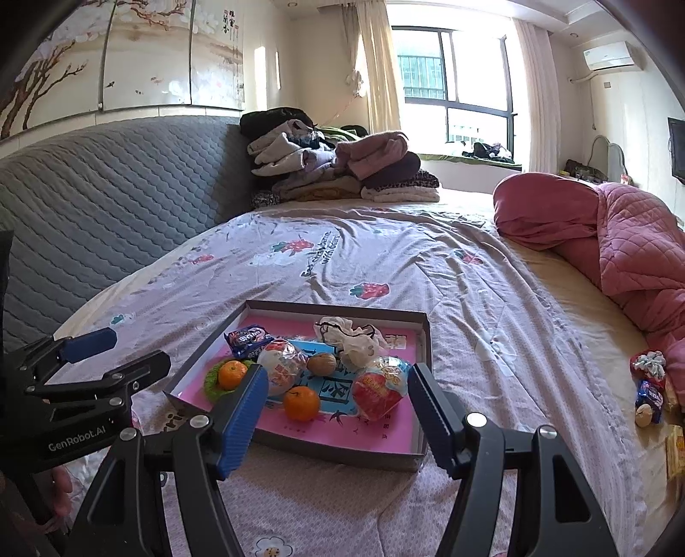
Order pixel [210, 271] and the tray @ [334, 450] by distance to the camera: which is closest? The nearer one is the tray @ [334, 450].
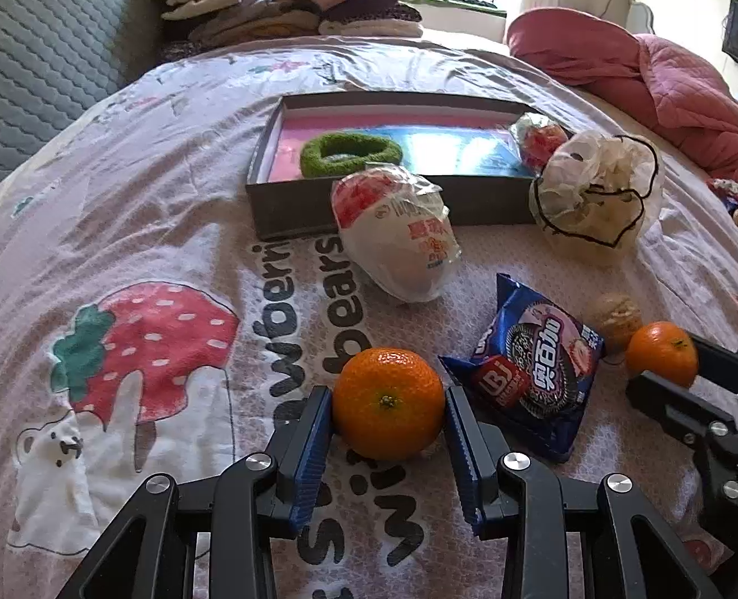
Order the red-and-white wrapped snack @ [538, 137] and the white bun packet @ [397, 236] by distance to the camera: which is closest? The nearer one is the white bun packet.
